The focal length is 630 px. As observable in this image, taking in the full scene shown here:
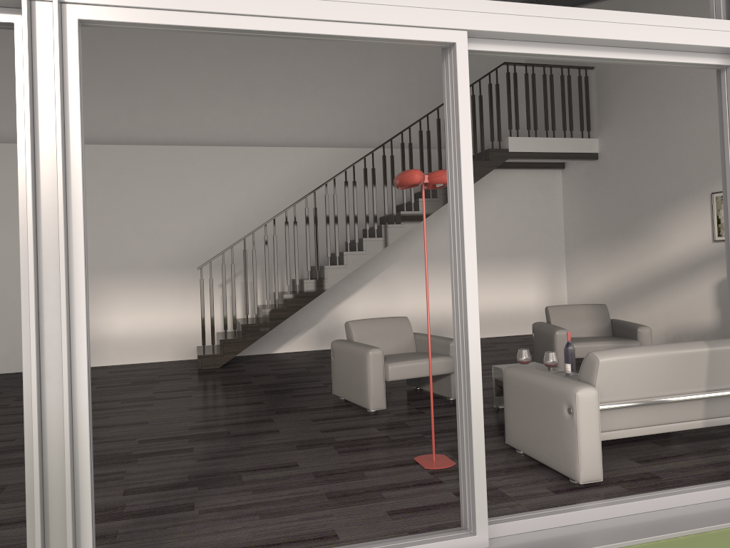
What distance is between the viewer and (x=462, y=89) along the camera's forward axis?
2.70 meters

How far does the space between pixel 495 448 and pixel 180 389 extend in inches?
148

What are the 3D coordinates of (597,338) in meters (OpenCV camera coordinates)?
(2.29, 0.88, 6.23)

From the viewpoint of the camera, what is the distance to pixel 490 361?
25.2ft

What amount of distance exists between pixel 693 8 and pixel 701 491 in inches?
261

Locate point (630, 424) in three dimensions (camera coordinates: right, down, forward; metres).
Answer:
(1.50, 0.99, 3.57)

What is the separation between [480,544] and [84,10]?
8.59 feet

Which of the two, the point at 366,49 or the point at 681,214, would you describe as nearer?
the point at 681,214

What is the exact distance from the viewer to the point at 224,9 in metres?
2.44

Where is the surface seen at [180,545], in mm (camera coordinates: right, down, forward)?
(-834, 1333, 2847)

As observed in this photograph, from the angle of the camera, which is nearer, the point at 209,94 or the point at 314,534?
the point at 314,534

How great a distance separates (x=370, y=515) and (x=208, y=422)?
2.42 meters

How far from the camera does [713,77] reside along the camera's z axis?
7.43 m

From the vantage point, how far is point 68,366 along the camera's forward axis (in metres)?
2.21

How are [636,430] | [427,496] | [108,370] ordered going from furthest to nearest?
[108,370] > [636,430] > [427,496]

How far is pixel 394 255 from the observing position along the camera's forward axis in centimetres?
968

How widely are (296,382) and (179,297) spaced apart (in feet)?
9.36

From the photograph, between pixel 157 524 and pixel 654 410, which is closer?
pixel 157 524

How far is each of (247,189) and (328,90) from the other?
253 cm

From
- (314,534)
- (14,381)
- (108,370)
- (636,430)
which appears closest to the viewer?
(314,534)

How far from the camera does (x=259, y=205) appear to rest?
9157 mm

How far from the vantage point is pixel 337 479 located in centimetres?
365

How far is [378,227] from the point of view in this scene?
8735mm
